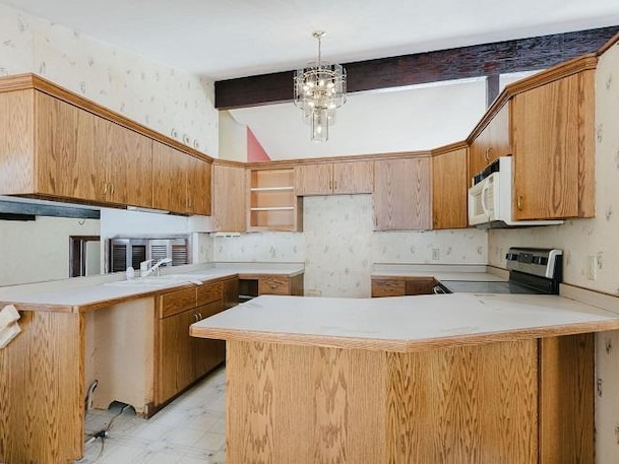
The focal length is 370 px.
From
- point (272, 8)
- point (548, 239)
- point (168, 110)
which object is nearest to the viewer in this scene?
point (548, 239)

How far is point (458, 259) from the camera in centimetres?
386

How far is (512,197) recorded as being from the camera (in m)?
2.04

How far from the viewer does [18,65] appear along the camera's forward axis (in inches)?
92.0

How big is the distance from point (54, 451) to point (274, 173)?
3067mm

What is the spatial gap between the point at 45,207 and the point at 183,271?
1.52 m

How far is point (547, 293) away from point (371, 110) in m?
3.44

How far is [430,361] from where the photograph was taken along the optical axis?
1.51 m

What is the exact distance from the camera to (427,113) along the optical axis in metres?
4.93

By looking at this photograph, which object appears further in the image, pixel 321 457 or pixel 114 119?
pixel 114 119

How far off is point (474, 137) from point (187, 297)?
2.67 metres

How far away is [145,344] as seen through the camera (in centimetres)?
253

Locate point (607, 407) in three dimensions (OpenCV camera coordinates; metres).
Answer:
(1.33, 0.79, 1.66)

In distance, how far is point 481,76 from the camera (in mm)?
3401

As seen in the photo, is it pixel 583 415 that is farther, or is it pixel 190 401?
pixel 190 401

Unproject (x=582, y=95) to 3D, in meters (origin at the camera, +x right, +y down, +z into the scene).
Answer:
(1.30, -0.65, 1.76)

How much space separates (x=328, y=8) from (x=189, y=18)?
1050mm

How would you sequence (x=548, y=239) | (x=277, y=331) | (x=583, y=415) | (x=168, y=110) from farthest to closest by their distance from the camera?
(x=168, y=110) → (x=548, y=239) → (x=583, y=415) → (x=277, y=331)

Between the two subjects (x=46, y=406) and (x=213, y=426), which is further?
(x=213, y=426)

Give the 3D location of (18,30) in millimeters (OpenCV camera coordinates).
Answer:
(-1891, -1308, 2365)

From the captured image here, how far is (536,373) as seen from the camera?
1597mm

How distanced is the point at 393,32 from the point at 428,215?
5.49ft

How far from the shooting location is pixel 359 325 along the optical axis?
145cm
